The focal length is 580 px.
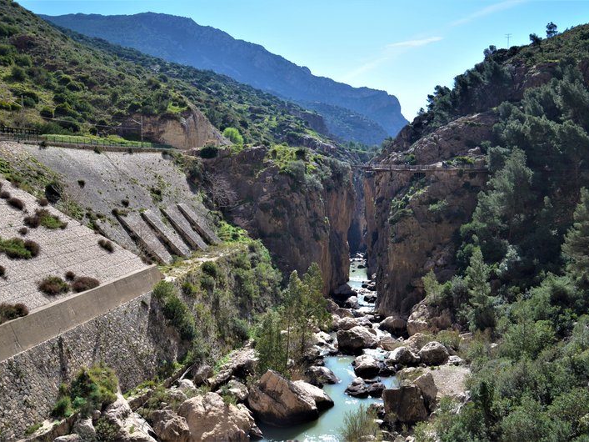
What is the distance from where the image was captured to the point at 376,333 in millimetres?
71944

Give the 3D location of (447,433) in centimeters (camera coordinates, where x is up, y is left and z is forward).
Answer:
(-1179, -852, 3229)

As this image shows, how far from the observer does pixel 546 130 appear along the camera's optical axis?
235ft

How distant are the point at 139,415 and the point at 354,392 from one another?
1909cm

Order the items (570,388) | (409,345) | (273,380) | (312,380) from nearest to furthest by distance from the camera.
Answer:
(570,388) < (273,380) < (312,380) < (409,345)

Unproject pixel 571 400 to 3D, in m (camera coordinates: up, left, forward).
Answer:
(-9.10, -14.02, 29.45)

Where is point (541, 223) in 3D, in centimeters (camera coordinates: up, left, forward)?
(-33, -2783, 6558)

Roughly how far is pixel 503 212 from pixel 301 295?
3119 cm

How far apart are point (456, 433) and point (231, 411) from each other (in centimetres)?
1474

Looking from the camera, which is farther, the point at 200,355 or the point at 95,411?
the point at 200,355

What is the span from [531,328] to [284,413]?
1917cm

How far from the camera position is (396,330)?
74.4 meters

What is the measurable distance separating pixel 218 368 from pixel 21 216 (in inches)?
768

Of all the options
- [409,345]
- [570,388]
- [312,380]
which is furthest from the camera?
[409,345]

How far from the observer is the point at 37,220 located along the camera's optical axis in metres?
41.6

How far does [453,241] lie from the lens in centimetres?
7852

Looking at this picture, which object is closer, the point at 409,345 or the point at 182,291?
the point at 182,291

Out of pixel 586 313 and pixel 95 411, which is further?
pixel 586 313

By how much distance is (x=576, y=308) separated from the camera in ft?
160

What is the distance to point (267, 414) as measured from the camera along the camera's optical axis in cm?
4200

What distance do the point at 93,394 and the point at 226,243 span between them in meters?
37.9

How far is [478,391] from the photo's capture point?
1334 inches

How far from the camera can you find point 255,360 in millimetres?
49278
